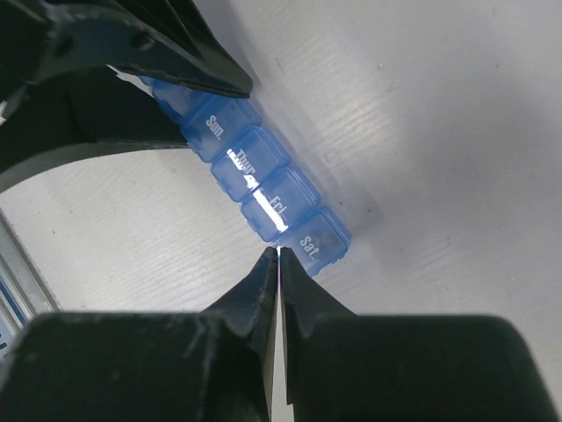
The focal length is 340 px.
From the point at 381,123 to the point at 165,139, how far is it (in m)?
0.12

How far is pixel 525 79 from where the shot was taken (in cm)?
16.0

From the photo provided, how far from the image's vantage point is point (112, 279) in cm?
27.1

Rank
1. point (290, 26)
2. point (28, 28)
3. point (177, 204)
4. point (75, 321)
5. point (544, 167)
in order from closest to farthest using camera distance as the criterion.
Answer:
point (75, 321)
point (28, 28)
point (544, 167)
point (290, 26)
point (177, 204)

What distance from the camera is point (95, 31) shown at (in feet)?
0.32

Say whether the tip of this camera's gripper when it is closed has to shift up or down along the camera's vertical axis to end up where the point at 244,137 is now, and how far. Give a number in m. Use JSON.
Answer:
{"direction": "up", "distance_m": 0.059}

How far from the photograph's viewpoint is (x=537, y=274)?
17.7 cm

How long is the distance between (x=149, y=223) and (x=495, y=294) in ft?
0.74

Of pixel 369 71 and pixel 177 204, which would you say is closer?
pixel 369 71

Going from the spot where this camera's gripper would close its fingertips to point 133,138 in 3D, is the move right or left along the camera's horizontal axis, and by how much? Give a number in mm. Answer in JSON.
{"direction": "left", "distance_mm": 74}

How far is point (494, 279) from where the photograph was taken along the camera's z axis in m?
0.18

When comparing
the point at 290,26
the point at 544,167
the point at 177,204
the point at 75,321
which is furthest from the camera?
the point at 177,204

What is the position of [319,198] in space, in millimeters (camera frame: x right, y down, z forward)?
(21, -9, 195)

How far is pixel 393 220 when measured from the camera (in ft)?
0.64

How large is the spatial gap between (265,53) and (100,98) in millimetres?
92

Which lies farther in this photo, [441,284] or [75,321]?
[441,284]

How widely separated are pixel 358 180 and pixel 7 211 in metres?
0.30

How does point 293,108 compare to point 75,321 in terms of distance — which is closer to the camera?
point 75,321

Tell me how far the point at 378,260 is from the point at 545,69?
0.406ft

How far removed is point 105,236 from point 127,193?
0.04 m

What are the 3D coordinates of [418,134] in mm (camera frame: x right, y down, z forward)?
(72, -41, 180)

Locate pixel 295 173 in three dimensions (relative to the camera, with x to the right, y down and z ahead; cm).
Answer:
(0.7, -2.2, 18.6)

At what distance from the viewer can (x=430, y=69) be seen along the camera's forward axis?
0.563ft

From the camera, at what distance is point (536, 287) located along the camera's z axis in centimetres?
17.8

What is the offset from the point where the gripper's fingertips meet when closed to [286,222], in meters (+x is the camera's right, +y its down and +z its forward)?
(0.004, -0.012, 0.040)

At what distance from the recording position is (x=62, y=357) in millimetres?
32

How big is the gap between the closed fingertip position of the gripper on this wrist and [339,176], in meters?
0.07
